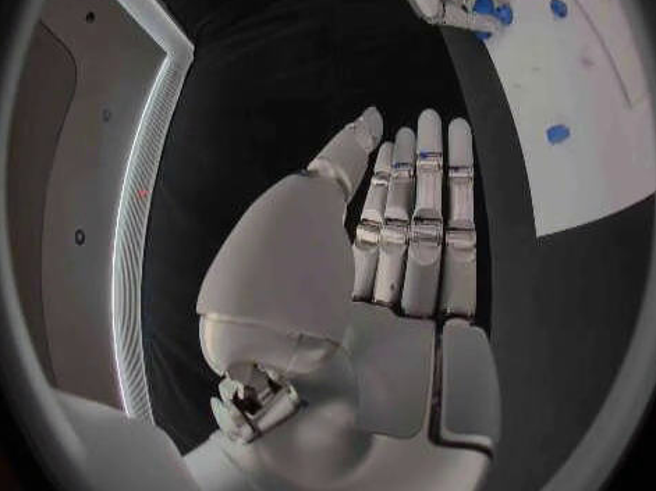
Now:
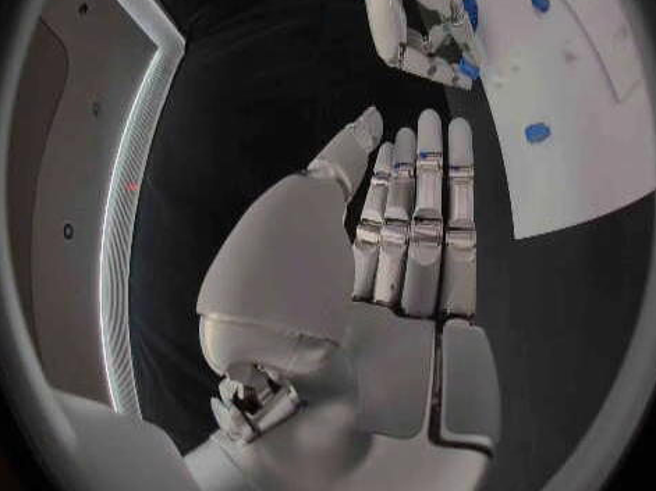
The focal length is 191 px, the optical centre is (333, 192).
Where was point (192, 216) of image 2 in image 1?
[206, 220]
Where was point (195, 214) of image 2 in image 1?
[208, 219]
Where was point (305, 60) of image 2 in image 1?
[316, 61]
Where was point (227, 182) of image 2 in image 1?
[241, 186]
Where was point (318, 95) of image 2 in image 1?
[331, 96]
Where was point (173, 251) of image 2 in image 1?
[186, 255]
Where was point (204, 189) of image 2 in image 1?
[217, 193]
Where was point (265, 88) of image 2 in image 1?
[276, 90]
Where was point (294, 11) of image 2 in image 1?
[303, 13]
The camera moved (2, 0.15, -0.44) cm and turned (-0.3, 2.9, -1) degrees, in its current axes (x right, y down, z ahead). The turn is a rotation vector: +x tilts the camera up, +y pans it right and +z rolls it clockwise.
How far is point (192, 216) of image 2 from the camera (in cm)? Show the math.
Match in image 1: (206, 220)
Lens distortion: too large to triangulate
Depth by eye ~ 69.5 cm
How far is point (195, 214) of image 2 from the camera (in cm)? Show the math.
Match in image 1: (208, 219)
Lens distortion: too large to triangulate
Depth by eye ~ 69.5 cm
